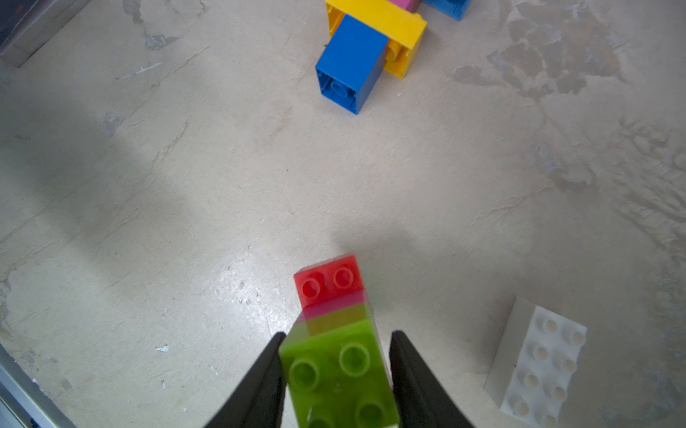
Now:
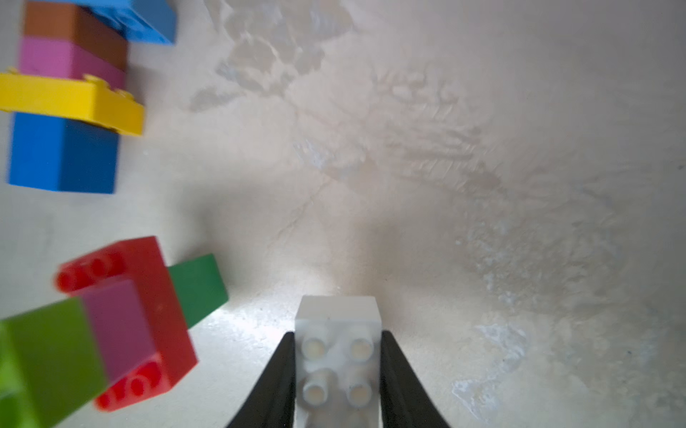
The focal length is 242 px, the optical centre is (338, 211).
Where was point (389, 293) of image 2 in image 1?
[572, 303]
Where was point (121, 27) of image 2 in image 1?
out of view
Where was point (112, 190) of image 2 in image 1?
[356, 111]
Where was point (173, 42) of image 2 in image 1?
[459, 18]
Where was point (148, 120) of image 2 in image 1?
[412, 68]
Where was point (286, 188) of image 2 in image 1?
[513, 177]
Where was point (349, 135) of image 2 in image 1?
[584, 158]
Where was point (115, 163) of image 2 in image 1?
[370, 91]
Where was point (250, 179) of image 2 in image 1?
[483, 155]
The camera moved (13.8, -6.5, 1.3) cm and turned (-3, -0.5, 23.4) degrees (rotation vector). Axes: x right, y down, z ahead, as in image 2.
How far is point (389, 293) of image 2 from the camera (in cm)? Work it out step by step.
Same point in image 1: (572, 303)
Lens distortion: small
Without the rotation = (572, 303) rotated by (3, 0.5, -23.4) degrees = (589, 190)
Shift in x = 589 - 389 = 200 px
Pixels from centre = 589 - 338 = 251 px
Depth = (focal length · move right - pixels from centre · move ahead) / shift = (242 · 13.8 - 251 · 1.3) / 200 = (3339.6 - 326.3) / 200 = 3013.3 / 200 = 15.1 cm
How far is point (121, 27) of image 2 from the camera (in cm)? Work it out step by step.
Same point in image 1: out of view, so can't triangulate
Depth ≈ 15.1 cm
